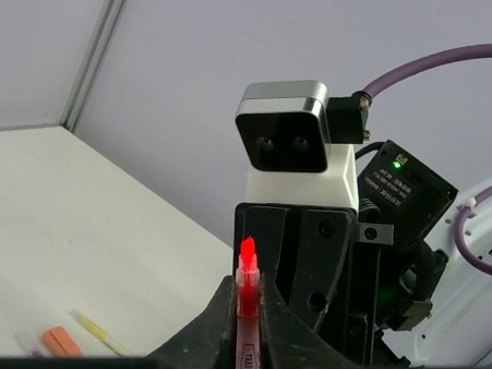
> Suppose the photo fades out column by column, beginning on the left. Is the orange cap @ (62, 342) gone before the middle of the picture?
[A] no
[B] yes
B
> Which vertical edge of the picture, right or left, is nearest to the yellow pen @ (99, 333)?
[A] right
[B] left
B
